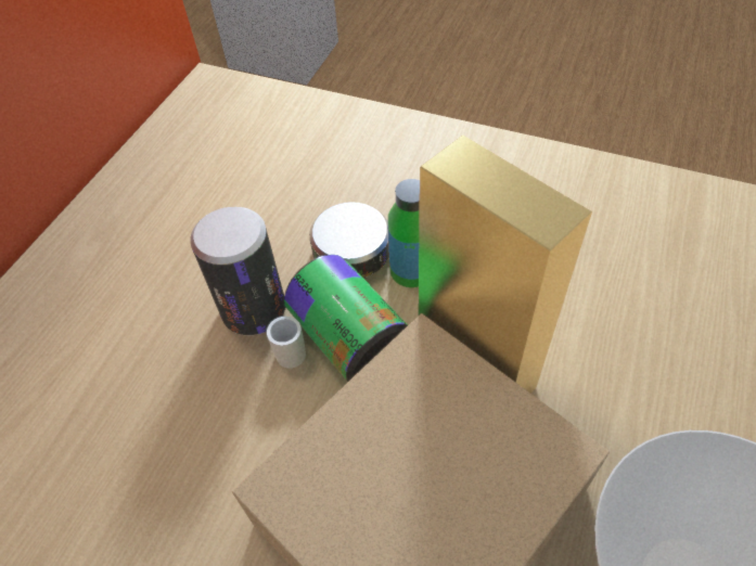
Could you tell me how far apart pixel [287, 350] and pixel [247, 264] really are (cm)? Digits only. 9.1
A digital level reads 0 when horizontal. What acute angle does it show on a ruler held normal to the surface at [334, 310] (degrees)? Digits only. 67
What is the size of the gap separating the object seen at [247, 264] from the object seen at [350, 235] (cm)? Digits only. 4.8
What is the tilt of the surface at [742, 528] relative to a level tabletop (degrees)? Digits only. 52
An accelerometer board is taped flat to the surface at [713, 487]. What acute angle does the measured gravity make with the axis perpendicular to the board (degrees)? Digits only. 57
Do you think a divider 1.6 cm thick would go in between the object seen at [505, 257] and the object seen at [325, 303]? No.
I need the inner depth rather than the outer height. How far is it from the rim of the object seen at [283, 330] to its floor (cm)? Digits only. 4.1
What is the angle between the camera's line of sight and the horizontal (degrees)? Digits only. 53
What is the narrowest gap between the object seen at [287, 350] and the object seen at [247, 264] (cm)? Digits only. 2.0
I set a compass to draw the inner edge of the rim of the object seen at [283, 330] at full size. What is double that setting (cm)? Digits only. 2.5
